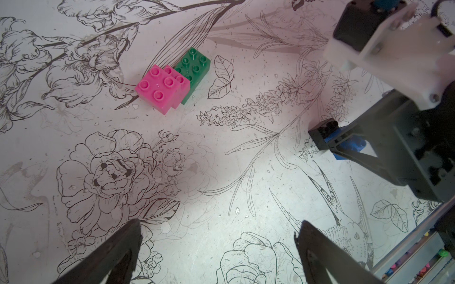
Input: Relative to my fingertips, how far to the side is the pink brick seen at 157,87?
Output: left 60 mm
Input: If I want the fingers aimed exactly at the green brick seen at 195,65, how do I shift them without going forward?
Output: left 32 mm and up 75 mm
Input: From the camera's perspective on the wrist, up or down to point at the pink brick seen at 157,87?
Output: up
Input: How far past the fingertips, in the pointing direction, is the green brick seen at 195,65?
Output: 158 mm
